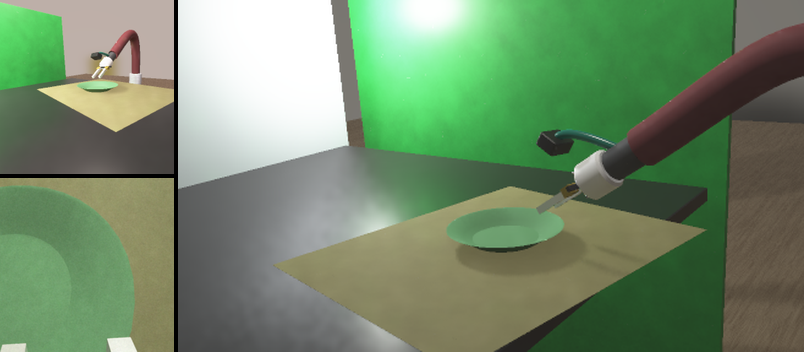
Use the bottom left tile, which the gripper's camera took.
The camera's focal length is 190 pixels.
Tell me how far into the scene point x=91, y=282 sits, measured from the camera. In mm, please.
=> 142 millimeters
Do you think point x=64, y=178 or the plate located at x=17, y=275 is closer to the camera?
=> the plate located at x=17, y=275
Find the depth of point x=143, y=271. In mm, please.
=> 159 millimeters
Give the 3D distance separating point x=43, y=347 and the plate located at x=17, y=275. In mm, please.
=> 59 millimeters
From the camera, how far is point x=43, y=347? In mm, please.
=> 126 millimeters
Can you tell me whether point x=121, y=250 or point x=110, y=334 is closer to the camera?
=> point x=110, y=334
